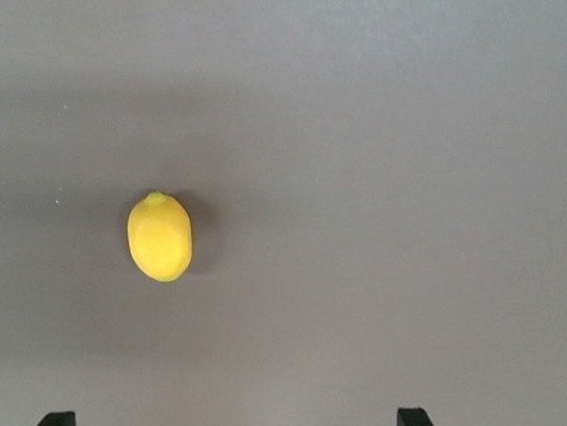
Relative to the camera, the point at 501,85 sits at a depth of 534 mm.
By my estimate, the point at 90,340 is 608 mm from the camera.
The camera is separated from the point at 257,205 by 566 mm.
The point at 176,63 is at a depth of 520 mm.
Along the camera's viewing axis, the point at 216,277 is 589 mm out.
The point at 531,52 appears at a camera distance of 525 mm.
